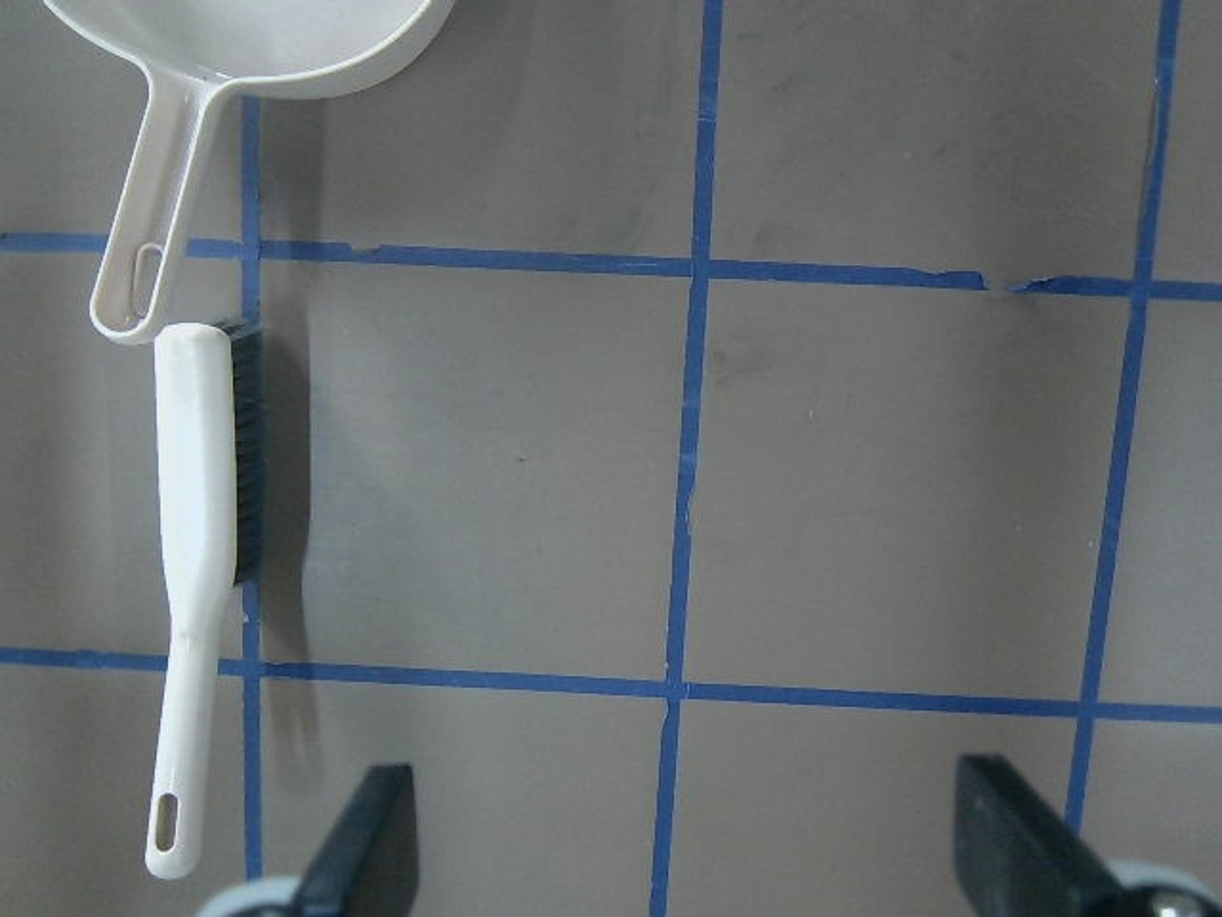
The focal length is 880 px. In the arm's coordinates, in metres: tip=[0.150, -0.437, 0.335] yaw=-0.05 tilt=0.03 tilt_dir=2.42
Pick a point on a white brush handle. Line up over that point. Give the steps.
White brush handle: pixel (197, 463)
Where the gripper would land: (654, 518)
Gap right in the picture ≈ -0.228 m
Gap up in the picture ≈ 0.039 m
Picture right, in the arm's axes = (cos(yaw), sin(yaw)) = (cos(-0.05), sin(-0.05)) = (0.999, -0.050)
Picture up, in the arm's axes = (-sin(yaw), cos(yaw)) = (0.050, 0.999)
Move = gap right × picture right + gap up × picture up = -0.228 × (0.999, -0.050) + 0.039 × (0.050, 0.999) = (-0.226, 0.050) m
New position = tip + move = (0.150, -0.437) + (-0.226, 0.050) = (-0.076, -0.387) m
Length of the move = √((-0.226)² + 0.050²) = 0.231 m
Lined up before moving (within 0.02 m)? 0.231 ≥ 0.02, so no
